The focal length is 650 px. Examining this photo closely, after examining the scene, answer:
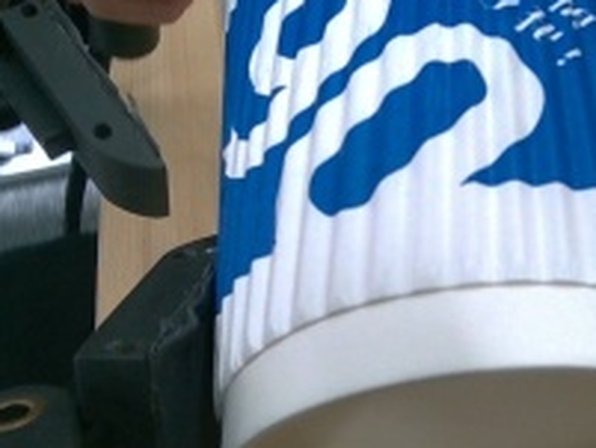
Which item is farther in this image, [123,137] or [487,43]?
[123,137]

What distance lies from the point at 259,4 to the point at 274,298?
0.04 metres

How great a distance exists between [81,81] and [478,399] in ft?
0.31

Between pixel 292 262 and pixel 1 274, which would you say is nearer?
pixel 292 262

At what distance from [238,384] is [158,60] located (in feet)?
1.10

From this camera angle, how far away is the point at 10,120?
0.39 metres

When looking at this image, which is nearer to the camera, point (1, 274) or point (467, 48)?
point (467, 48)

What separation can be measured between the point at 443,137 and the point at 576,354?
2.4cm

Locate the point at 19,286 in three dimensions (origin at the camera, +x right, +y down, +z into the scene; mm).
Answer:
(-137, 31, 344)

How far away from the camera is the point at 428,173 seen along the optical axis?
0.200ft

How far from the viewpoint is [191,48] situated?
37.9 cm

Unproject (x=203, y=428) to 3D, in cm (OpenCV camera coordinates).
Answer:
(-1.1, 2.4, 7.6)

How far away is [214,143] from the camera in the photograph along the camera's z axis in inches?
12.54

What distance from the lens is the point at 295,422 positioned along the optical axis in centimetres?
6.0

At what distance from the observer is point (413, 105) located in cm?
6.5

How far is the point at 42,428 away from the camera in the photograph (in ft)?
0.21

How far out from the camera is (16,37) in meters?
0.13

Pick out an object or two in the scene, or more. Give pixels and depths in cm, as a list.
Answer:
- cup [461,226]: 5.8 cm
